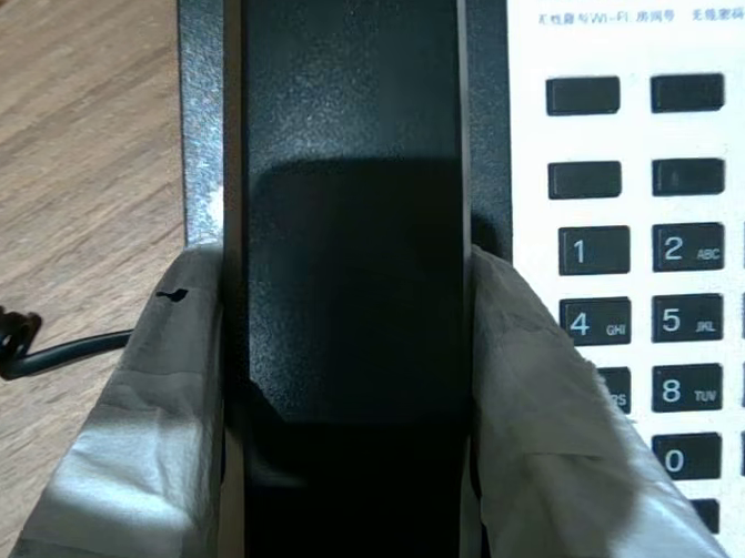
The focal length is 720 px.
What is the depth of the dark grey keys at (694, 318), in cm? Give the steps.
Real size ≈ 1.5 cm
Endpoints: (653, 318), (722, 318)
Apparent size = 722 - 653 = 69 px
Distance from the camera = focal length · real size / apparent size = 720 · 1.5 / 69 = 15.7 cm
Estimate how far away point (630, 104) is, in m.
0.146
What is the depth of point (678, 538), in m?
0.061
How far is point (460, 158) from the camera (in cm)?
9.5
